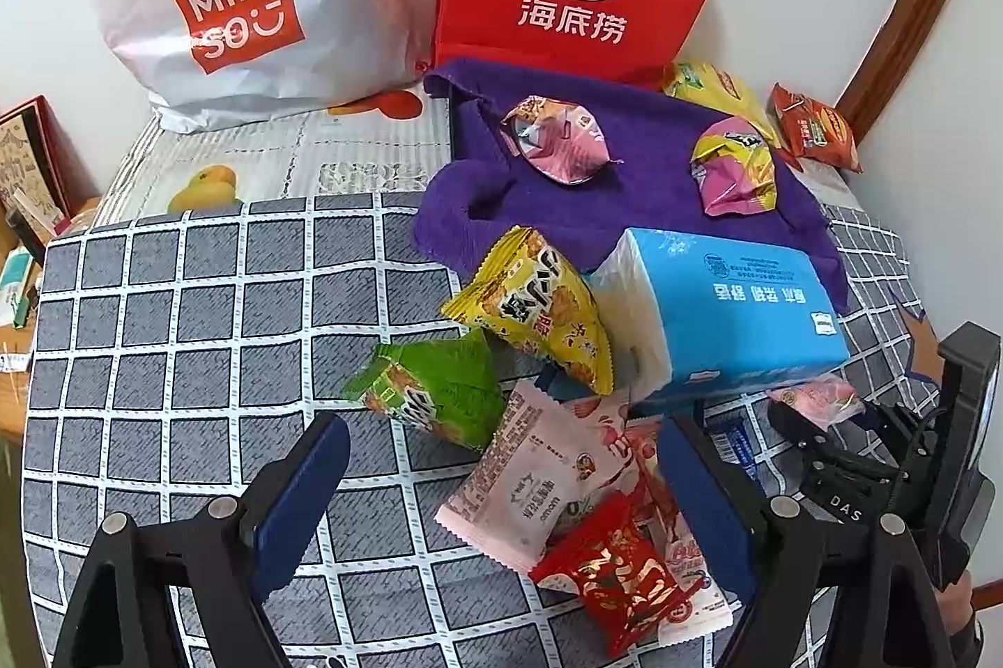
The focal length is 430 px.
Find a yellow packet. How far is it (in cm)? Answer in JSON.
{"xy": [532, 306], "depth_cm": 19.4}
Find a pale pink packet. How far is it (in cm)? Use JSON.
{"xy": [511, 486], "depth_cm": 15.8}
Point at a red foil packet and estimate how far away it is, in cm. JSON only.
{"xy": [616, 569], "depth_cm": 14.9}
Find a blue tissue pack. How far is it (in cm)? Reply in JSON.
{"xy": [720, 319], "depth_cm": 19.5}
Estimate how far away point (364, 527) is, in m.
0.166
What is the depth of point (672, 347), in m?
0.183
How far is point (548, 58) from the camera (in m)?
0.340
